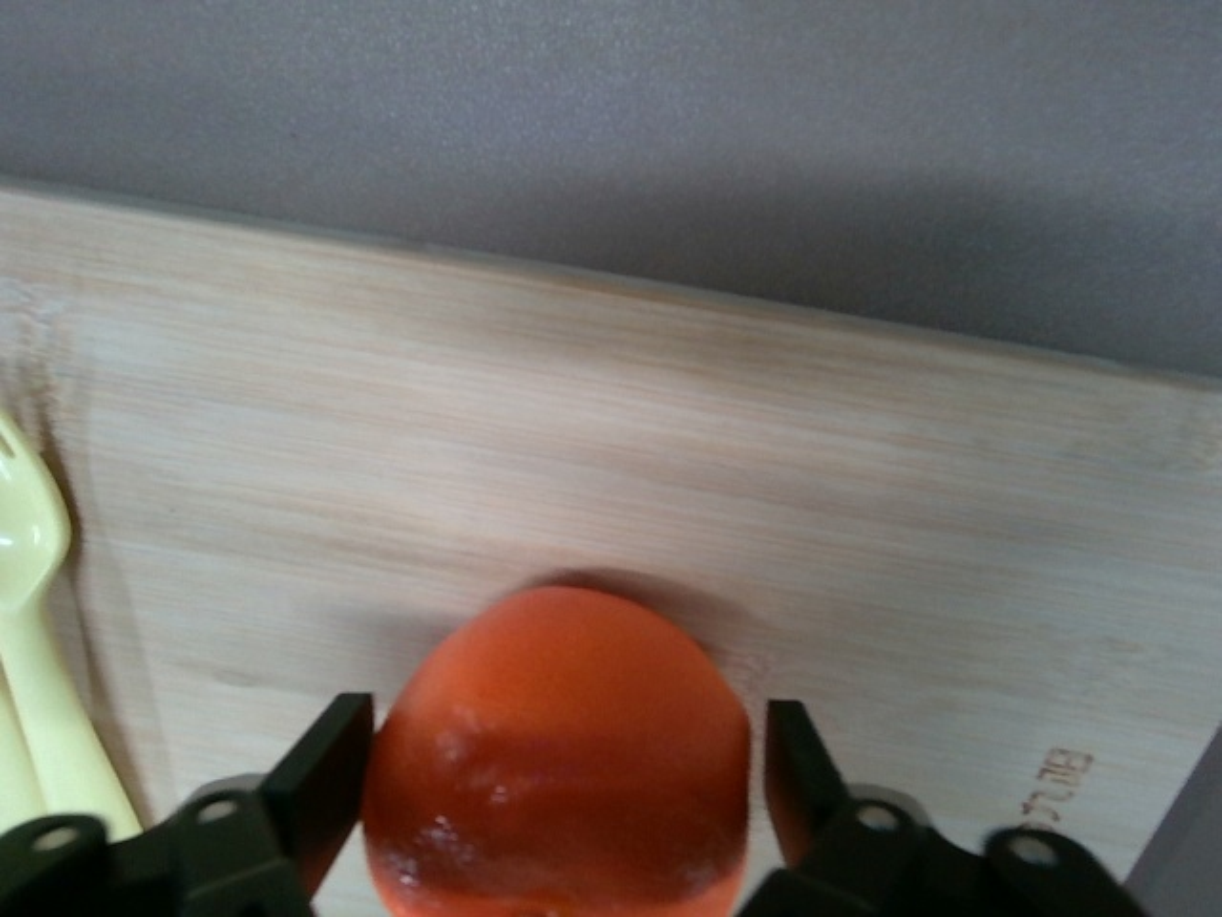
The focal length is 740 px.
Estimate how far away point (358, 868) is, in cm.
20.3
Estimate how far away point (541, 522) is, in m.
0.156
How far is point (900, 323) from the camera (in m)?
0.146
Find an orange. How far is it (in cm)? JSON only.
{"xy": [562, 759], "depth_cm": 11.9}
